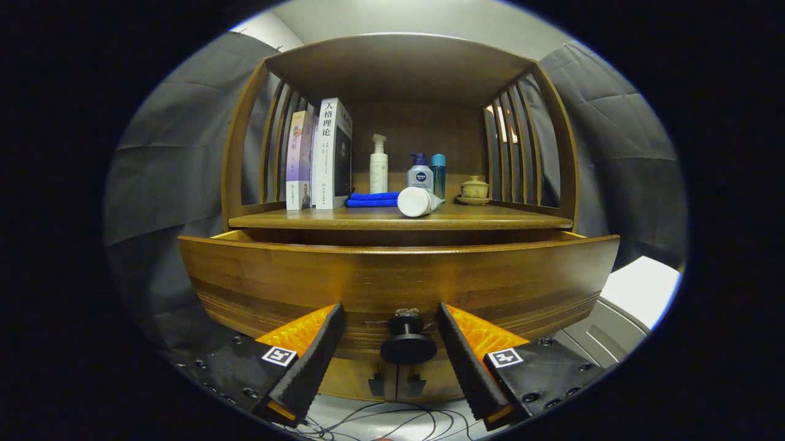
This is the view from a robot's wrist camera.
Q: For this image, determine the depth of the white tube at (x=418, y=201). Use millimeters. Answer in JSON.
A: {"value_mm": 223}
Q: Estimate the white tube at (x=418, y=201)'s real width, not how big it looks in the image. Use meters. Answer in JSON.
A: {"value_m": 0.043}
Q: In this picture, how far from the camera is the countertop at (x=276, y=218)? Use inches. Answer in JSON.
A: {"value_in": 9.2}
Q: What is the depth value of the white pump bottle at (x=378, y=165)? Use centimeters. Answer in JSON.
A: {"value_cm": 43.9}
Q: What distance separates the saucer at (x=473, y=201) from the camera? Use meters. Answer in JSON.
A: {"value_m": 0.461}
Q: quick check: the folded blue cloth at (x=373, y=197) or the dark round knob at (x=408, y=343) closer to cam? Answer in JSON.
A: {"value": "dark round knob"}
